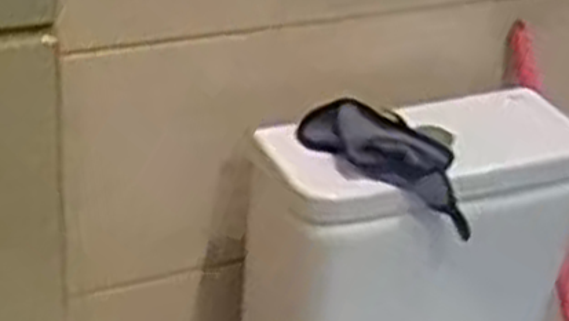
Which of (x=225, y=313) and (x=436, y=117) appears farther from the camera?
(x=225, y=313)

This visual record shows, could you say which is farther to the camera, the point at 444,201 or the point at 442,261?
the point at 442,261

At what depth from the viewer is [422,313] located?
1416mm

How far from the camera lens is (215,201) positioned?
130.1 cm

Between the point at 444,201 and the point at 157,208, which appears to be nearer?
the point at 444,201

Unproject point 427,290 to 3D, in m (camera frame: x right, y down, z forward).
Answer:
(0.182, 0.165, 1.402)

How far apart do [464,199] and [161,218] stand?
1.174ft

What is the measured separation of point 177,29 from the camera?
47.40 inches

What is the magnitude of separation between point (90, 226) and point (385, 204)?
14.46 inches

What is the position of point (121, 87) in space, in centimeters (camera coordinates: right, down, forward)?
(-17.6, -7.9, 118.0)

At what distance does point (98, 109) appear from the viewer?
1.20 m

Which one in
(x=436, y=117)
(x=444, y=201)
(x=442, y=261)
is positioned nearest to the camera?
(x=444, y=201)

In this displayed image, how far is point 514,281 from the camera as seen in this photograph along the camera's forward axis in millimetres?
1404

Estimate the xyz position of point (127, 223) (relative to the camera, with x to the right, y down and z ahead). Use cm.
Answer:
(-18.6, 7.5, 129.6)

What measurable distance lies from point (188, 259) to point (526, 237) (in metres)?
0.42

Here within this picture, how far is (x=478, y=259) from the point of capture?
1393 mm

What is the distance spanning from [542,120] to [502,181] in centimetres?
14.9

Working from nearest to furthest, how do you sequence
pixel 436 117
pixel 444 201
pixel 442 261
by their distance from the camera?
pixel 444 201 → pixel 436 117 → pixel 442 261

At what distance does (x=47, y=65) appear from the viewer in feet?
1.35

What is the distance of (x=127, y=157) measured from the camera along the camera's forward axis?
1.24 m

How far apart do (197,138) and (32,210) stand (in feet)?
2.58

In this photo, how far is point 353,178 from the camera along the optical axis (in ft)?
3.67

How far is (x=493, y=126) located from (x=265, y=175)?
0.28m
